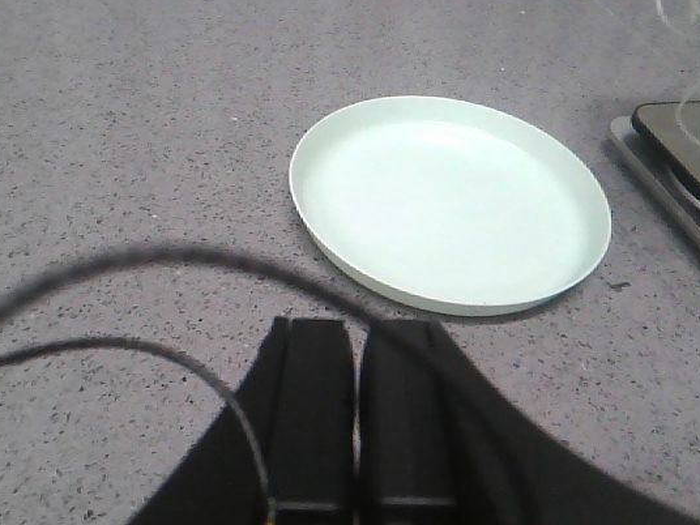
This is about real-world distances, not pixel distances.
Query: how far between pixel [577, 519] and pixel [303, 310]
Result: They're about 25 centimeters apart.
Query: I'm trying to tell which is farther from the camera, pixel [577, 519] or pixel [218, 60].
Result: Pixel [218, 60], I'd say.
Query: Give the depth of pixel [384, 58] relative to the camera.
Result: It's about 51 centimeters away.
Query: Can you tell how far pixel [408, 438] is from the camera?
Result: The depth is 9 centimeters.
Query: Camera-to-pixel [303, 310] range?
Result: The camera is 32 centimeters from pixel [303, 310].
